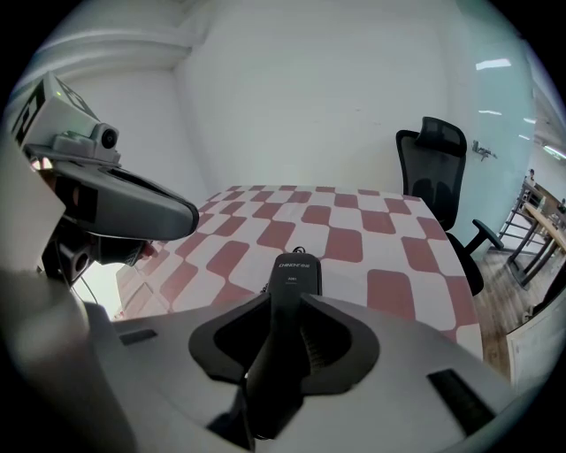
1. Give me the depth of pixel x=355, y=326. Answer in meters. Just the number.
0.055
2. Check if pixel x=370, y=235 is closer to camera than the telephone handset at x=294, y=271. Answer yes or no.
No
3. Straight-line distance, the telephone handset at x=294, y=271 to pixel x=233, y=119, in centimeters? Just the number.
122.6
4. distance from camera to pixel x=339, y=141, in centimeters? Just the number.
74.6
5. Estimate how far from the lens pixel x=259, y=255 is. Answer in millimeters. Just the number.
239
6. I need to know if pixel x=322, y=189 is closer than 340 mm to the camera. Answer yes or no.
No
